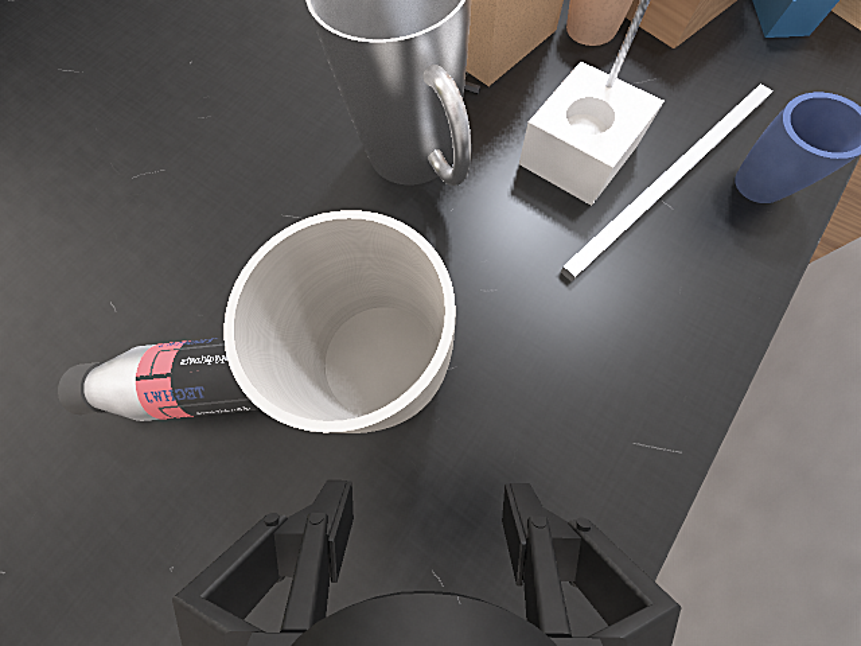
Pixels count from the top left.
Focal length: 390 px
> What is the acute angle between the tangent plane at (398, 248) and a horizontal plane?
89°
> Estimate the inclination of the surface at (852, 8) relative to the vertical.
0°
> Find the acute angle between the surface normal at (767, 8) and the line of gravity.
90°
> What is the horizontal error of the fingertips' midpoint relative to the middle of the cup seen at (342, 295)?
0.080m
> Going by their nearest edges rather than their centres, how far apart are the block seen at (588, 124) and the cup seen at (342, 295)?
0.131m
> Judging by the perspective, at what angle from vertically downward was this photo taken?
18°
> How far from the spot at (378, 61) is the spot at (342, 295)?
0.121m
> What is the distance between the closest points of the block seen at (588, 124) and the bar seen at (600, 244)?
0.019m
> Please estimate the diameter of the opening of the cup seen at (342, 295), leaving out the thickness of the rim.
0.085m
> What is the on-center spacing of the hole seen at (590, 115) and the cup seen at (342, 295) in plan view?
0.203m
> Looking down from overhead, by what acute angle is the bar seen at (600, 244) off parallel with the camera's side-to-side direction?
42°
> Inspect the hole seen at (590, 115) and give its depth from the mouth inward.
0.014m
